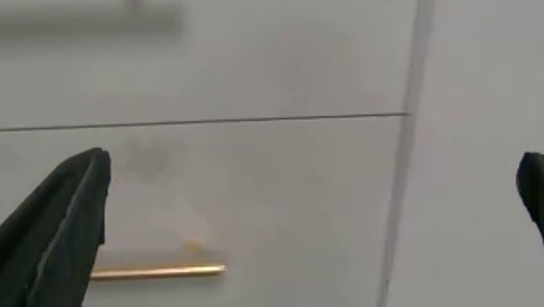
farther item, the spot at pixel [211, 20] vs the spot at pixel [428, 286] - the spot at pixel [428, 286]
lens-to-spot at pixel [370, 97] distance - 32.9 cm
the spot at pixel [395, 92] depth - 32.7 cm
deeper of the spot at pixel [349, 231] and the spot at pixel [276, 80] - the spot at pixel [349, 231]
